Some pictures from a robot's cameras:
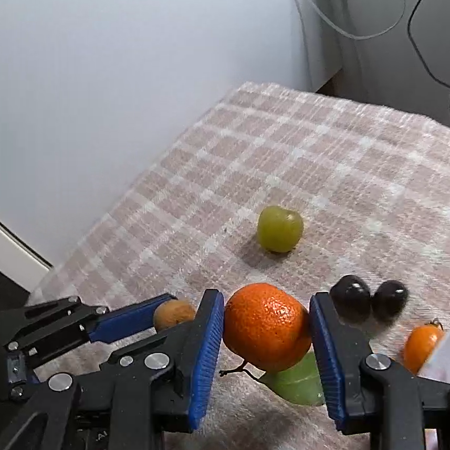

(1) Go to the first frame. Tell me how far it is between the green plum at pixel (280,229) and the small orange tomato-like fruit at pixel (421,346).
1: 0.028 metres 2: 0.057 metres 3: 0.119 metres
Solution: 3
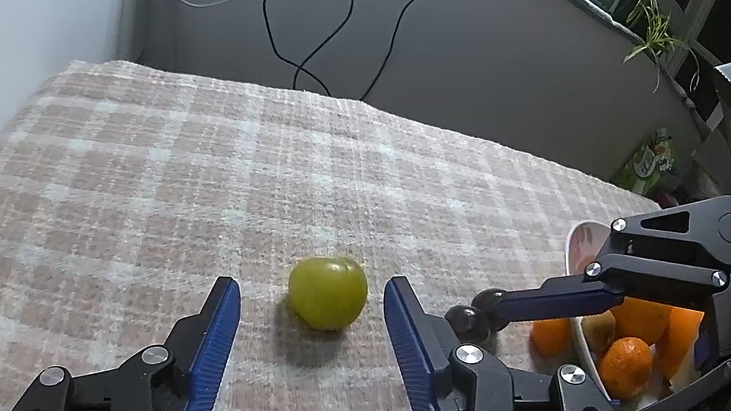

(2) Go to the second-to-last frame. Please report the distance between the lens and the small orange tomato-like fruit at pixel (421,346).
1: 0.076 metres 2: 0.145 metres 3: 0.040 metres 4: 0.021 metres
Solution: 2
